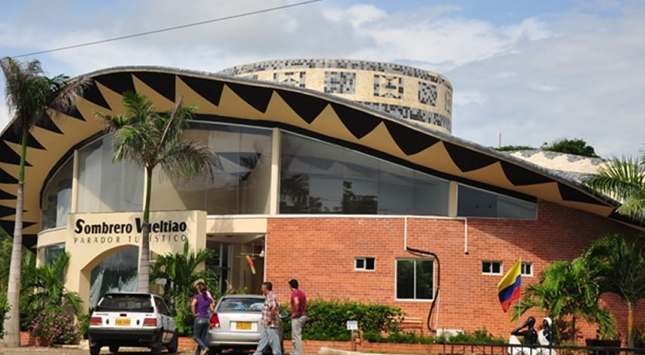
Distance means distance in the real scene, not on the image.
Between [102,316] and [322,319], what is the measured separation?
7193 mm

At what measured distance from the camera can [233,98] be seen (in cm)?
2958

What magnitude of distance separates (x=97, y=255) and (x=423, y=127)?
11278mm

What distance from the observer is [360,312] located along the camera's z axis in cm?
2655

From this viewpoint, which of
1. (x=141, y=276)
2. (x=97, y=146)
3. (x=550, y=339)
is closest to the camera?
(x=550, y=339)

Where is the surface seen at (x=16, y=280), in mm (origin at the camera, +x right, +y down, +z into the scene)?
(-8474, 2843, 27283)

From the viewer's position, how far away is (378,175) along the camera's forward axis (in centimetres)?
2944

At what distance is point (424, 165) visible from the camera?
29.1 metres

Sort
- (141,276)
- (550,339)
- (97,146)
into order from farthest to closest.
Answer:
(97,146), (141,276), (550,339)

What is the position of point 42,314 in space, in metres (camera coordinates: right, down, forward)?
(-8.12, 3.98, 28.62)

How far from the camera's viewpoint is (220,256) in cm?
3226

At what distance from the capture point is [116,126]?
28.3 meters

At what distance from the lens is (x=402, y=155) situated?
95.5 feet

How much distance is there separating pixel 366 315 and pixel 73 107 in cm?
1037

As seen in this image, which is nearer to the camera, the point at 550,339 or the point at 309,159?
the point at 550,339

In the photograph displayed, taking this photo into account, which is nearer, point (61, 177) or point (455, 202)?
point (455, 202)

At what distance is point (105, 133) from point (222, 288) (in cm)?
652

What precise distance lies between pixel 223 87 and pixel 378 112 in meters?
4.83

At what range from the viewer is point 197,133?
31.1 meters

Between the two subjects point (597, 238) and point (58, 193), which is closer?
point (597, 238)

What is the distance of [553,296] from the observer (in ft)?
82.2

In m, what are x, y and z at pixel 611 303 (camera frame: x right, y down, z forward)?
(8.10, 3.51, 27.65)

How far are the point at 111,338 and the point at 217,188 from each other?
10083 millimetres
